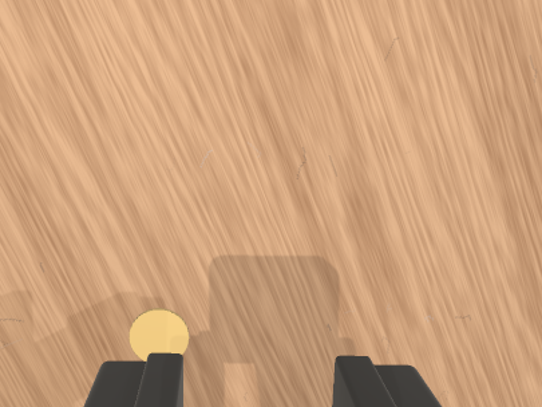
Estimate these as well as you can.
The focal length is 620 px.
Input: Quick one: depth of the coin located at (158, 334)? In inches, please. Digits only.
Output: 9
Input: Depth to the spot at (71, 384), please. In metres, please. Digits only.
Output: 0.23
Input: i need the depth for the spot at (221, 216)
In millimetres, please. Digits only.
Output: 225
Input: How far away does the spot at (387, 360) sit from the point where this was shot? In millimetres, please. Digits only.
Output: 246
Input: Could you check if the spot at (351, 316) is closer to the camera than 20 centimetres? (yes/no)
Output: No
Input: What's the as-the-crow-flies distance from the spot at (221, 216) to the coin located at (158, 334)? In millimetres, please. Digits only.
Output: 51
